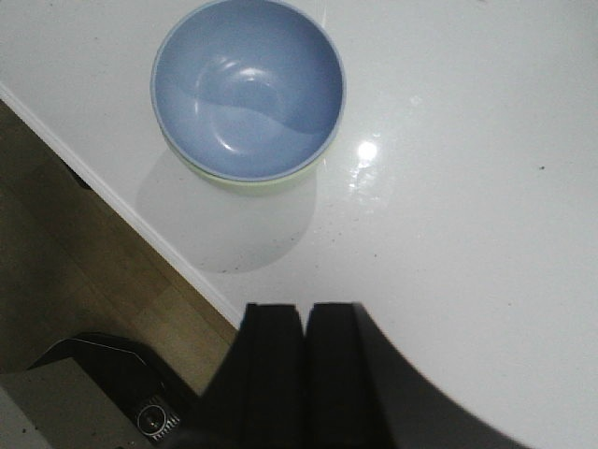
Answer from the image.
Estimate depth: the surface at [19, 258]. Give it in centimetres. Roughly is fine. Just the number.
109
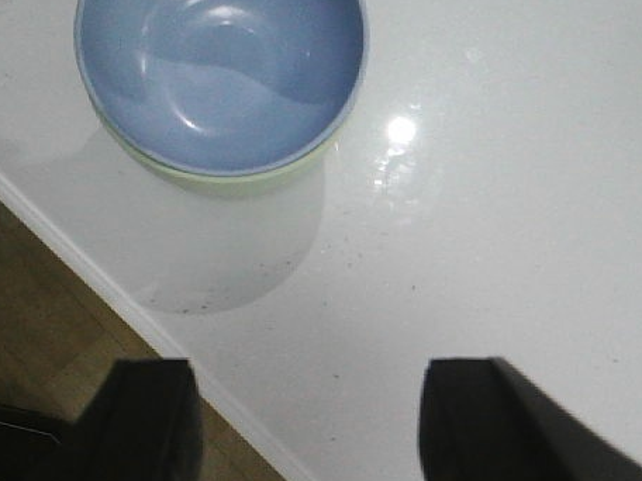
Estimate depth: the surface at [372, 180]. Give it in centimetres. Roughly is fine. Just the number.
38
